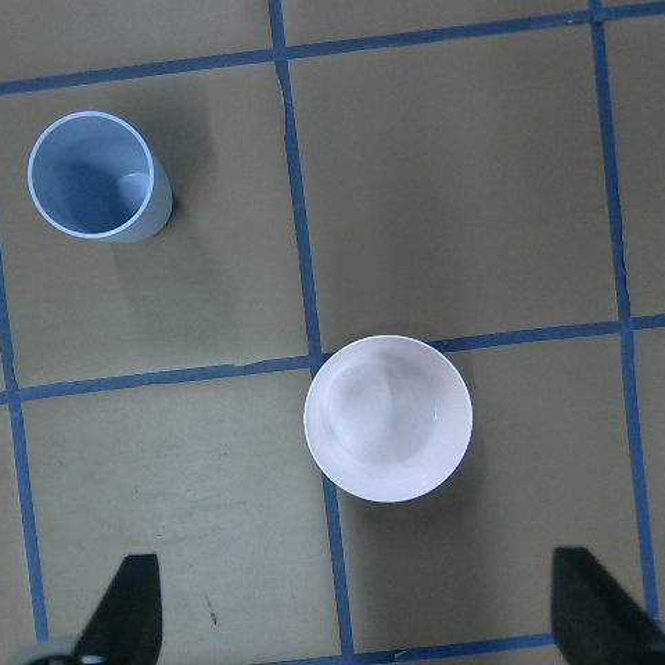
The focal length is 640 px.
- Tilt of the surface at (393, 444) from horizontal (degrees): 2°
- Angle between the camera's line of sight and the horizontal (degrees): 88°
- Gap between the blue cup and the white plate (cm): 15.8 cm
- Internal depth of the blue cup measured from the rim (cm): 10.3 cm
